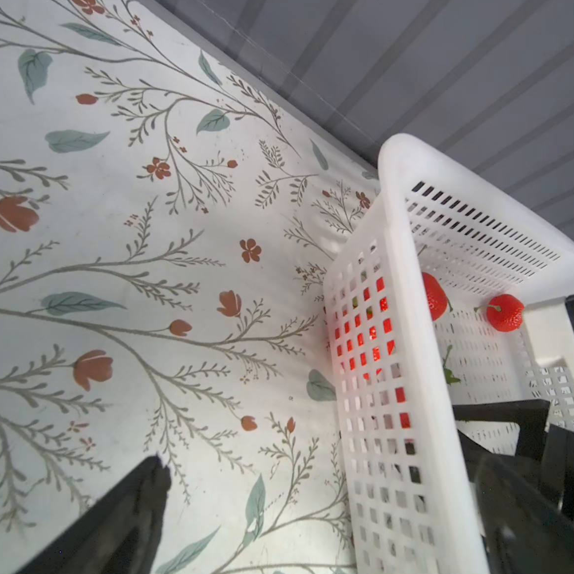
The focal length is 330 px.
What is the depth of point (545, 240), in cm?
30.9
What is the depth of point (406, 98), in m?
0.325
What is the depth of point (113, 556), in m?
0.072
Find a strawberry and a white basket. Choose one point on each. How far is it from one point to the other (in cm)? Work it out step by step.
Strawberry: pixel (505, 310), depth ≈ 36.4 cm
White basket: pixel (496, 250), depth ≈ 29.6 cm
Offset across the image ≈ 7.2 cm
Depth offset = 36.4 − 29.6 = 6.8 cm
Total distance = √(offset across the image² + depth offset²) = √(7.2² + 6.8²) = 9.9 cm
